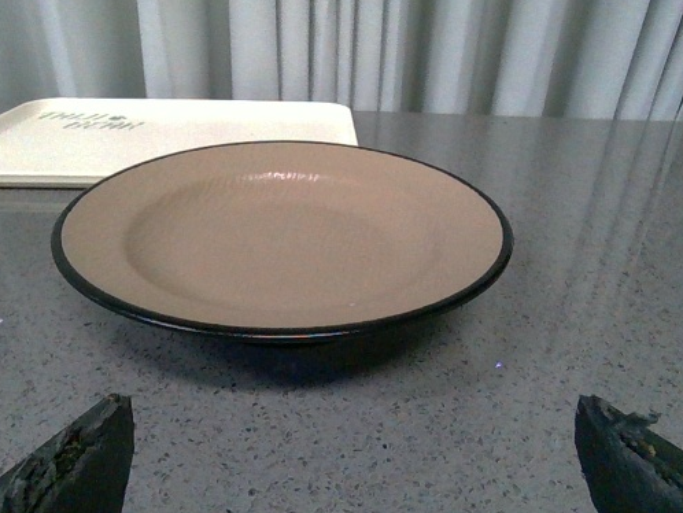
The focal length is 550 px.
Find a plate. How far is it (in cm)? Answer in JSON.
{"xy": [274, 240], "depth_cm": 32.0}
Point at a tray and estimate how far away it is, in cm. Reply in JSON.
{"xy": [61, 141], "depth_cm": 55.2}
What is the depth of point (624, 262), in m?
0.345
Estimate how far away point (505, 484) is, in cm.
19.6
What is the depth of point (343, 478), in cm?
19.8
